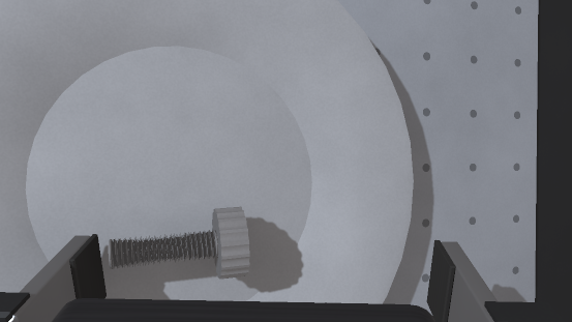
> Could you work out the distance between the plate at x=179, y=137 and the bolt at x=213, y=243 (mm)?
About 41 millimetres
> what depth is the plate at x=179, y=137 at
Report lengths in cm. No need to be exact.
About 16 centimetres
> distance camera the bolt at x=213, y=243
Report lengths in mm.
About 152 millimetres
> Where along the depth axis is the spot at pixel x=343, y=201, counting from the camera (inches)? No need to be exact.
About 7 inches
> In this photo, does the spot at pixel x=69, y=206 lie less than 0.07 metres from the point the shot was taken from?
No
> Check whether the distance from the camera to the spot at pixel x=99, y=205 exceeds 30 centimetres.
No
